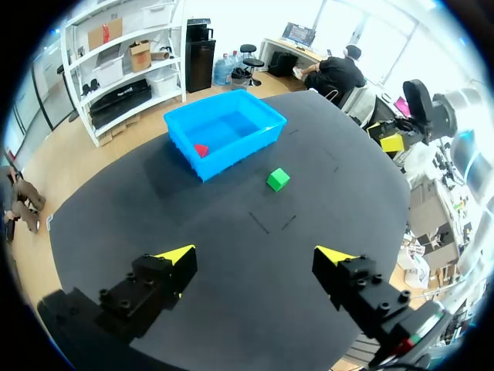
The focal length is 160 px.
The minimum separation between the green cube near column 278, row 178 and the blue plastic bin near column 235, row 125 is 6 cm.
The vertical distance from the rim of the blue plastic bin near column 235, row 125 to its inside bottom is 7 cm.
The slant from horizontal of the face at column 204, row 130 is 5°.
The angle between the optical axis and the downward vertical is 32°.
